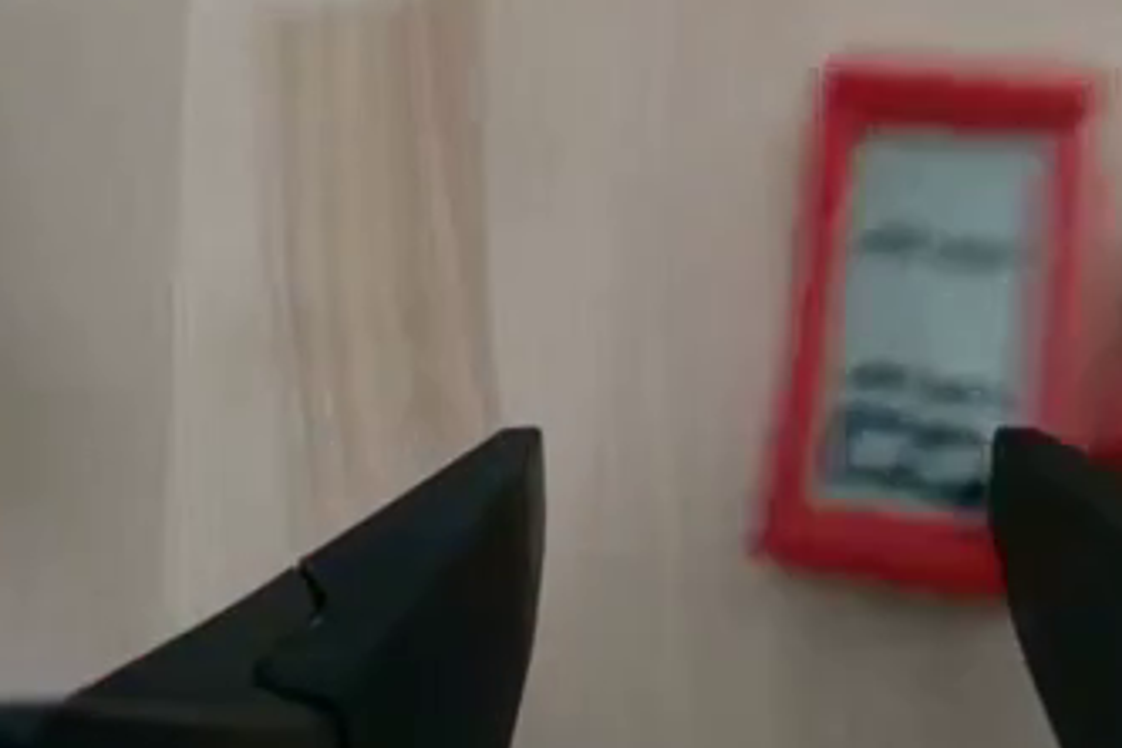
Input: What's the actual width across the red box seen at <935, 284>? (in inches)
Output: It measures about 1.3 in.
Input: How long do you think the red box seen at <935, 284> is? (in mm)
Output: My estimate is 65 mm.
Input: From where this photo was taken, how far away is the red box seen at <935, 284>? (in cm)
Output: 13.1 cm or so.
